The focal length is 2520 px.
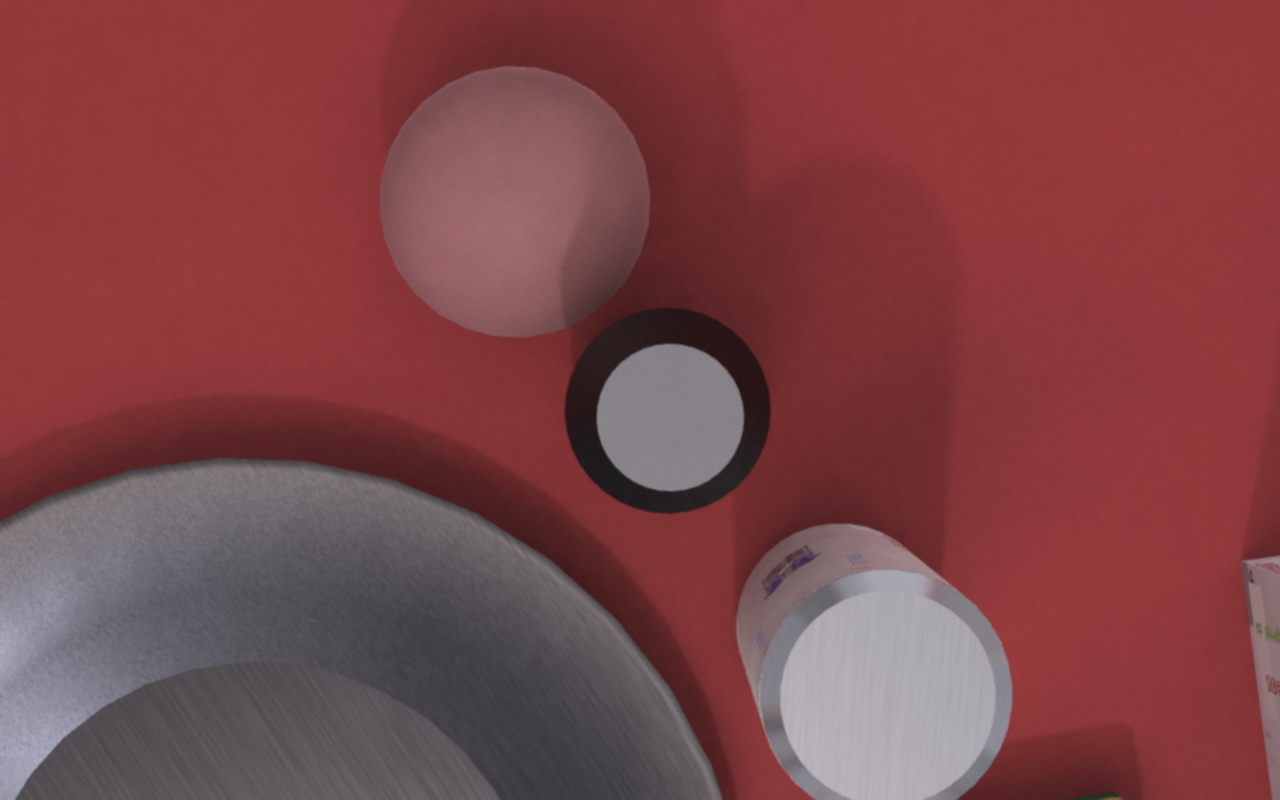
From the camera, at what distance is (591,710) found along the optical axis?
644 millimetres

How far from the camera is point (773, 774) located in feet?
2.168

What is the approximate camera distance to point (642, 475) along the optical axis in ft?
1.690

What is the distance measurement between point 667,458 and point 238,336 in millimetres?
183

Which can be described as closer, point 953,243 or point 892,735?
point 892,735

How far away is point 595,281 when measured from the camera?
1.988ft

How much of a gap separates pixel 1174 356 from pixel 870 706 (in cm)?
17.7

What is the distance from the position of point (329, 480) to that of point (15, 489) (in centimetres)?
8.8

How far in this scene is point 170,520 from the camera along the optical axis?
640mm

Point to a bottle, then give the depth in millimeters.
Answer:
(667, 410), 515 millimeters

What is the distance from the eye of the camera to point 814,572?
0.558 meters

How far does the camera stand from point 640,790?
644 millimetres

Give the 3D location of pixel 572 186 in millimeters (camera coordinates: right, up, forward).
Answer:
(-16, 50, 594)

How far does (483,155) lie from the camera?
0.592 m

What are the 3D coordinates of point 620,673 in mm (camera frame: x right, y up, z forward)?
(-5, -69, 639)

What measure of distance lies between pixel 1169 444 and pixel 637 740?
0.521 ft

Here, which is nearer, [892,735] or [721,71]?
[892,735]
